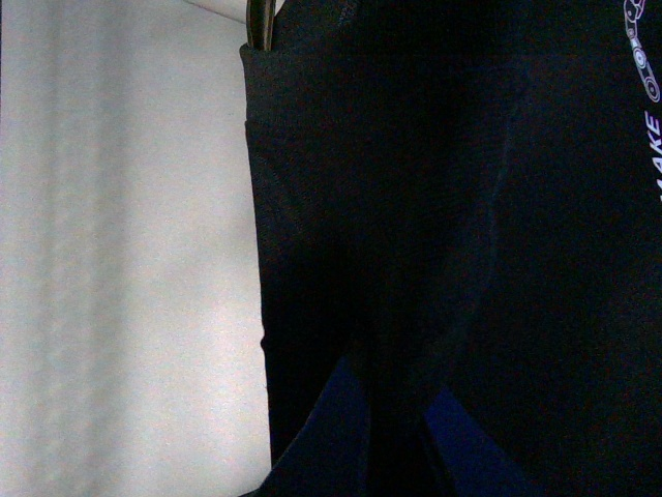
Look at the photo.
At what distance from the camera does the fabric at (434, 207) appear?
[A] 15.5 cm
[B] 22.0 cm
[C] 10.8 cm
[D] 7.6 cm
D
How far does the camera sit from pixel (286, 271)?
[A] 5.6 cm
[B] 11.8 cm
B
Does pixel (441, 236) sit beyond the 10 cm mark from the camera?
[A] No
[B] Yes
A
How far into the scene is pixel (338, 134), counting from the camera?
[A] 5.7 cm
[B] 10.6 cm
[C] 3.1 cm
B
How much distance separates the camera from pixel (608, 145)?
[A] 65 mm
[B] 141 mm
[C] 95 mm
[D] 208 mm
D
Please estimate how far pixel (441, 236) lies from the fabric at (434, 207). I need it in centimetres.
0.6 cm
